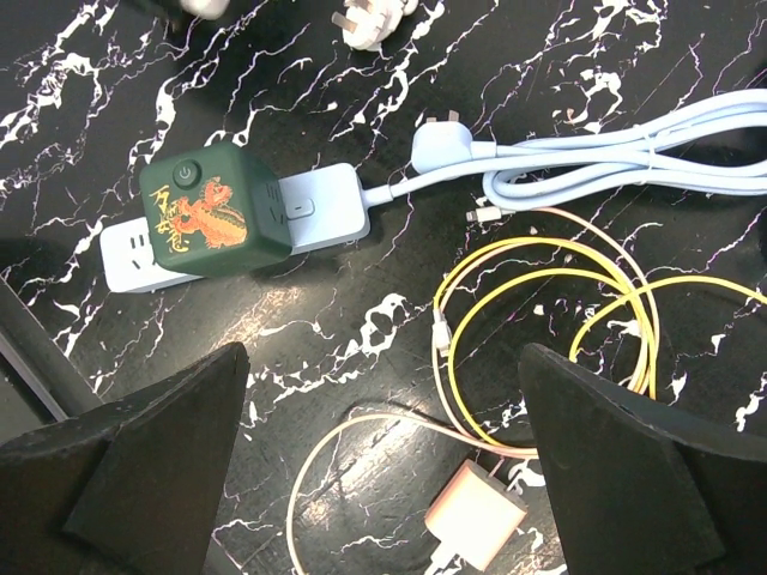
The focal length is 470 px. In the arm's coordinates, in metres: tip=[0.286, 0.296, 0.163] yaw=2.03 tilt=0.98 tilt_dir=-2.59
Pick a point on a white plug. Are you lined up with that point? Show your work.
White plug: at (444, 144)
Going straight down, the gripper lands at: (419, 346)
Error right in the picture ≈ 0.019 m
Error up in the picture ≈ 0.117 m
Picture right, in the arm's axes = (cos(yaw), sin(yaw)) = (cos(2.03), sin(2.03)) = (-0.443, 0.896)
Picture up, in the arm's axes = (-sin(yaw), cos(yaw)) = (-0.896, -0.443)
Move = error right · picture right + error up · picture up = 0.019 · (-0.443, 0.896) + 0.117 · (-0.896, -0.443) = (-0.113, -0.035) m
Goal = tip + move = (0.286, 0.296) + (-0.113, -0.035) = (0.173, 0.261) m
Length of the move = √((-0.113)² + (-0.035)²) = 0.118 m
Lined up (within 0.02 m)? 0.118 ≥ 0.02, so no
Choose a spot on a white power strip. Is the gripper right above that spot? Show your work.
White power strip: at (326, 209)
Going straight down, the gripper lands at: (419, 346)
Error right in the picture ≈ -0.052 m
Error up in the picture ≈ 0.083 m
Picture right, in the arm's axes = (cos(yaw), sin(yaw)) = (cos(2.03), sin(2.03)) = (-0.443, 0.896)
Picture up, in the arm's axes = (-sin(yaw), cos(yaw)) = (-0.896, -0.443)
Move = error right · picture right + error up · picture up = -0.052 · (-0.443, 0.896) + 0.083 · (-0.896, -0.443) = (-0.051, -0.083) m
Goal = tip + move = (0.286, 0.296) + (-0.051, -0.083) = (0.235, 0.213) m
Length of the move = √((-0.051)² + (-0.083)²) = 0.097 m
Lined up (within 0.02 m)? 0.097 ≥ 0.02, so no
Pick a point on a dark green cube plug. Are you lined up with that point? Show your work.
Dark green cube plug: at (213, 209)
Going straight down, the gripper lands at: (419, 346)
Error right in the picture ≈ -0.092 m
Error up in the picture ≈ 0.068 m
Picture right, in the arm's axes = (cos(yaw), sin(yaw)) = (cos(2.03), sin(2.03)) = (-0.443, 0.896)
Picture up, in the arm's axes = (-sin(yaw), cos(yaw)) = (-0.896, -0.443)
Move = error right · picture right + error up · picture up = -0.092 · (-0.443, 0.896) + 0.068 · (-0.896, -0.443) = (-0.020, -0.113) m
Goal = tip + move = (0.286, 0.296) + (-0.020, -0.113) = (0.266, 0.183) m
Length of the move = √((-0.020)² + (-0.113)²) = 0.115 m
Lined up (within 0.02 m)? 0.115 ≥ 0.02, so no
